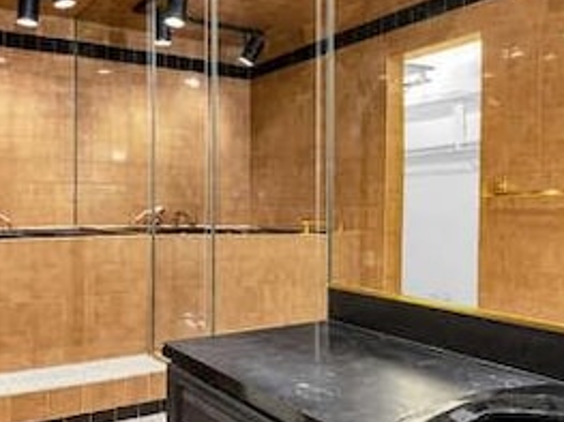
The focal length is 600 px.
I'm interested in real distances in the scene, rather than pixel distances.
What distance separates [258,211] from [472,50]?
212cm

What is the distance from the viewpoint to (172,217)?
3718 millimetres

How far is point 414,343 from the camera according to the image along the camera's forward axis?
1614 mm

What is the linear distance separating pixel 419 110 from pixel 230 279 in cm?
154

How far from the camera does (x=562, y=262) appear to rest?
159 cm

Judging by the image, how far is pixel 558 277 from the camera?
61.2 inches

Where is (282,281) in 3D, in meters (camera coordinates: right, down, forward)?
(-0.02, 0.39, 3.41)

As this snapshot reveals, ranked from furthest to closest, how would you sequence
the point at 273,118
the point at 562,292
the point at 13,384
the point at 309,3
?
the point at 273,118, the point at 309,3, the point at 13,384, the point at 562,292

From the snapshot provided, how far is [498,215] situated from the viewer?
1.85 meters

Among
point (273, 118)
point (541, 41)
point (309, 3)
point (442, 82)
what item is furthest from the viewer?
point (273, 118)

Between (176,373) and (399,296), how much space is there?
25.4 inches

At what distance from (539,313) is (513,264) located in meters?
0.26

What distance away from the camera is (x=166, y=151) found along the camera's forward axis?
12.9ft

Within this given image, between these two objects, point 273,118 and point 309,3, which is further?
point 273,118

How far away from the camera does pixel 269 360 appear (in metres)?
1.40

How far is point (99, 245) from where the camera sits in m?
3.11

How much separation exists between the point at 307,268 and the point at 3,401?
164 cm

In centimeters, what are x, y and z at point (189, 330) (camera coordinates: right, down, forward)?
(-52, 66, 326)

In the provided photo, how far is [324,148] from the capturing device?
2.43 metres

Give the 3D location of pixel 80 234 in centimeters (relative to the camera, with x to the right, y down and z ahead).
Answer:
(-108, 13, 308)

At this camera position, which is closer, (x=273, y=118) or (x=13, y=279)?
(x=13, y=279)

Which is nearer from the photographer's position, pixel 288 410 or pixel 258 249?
pixel 288 410

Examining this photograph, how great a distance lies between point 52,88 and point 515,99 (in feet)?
9.25
